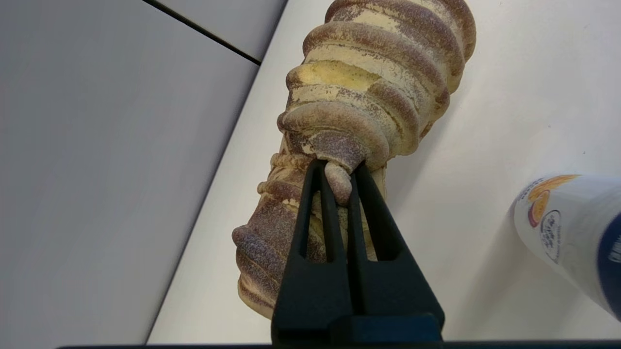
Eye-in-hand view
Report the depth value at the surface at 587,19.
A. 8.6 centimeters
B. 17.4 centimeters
B.
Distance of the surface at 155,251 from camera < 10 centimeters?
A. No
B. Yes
A.
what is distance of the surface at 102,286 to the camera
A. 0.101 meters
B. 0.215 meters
B.
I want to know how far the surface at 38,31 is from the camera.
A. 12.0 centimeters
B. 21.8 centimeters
A.
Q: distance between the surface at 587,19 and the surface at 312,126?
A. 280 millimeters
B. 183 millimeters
B.
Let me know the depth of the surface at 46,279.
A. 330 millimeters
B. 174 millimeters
B.
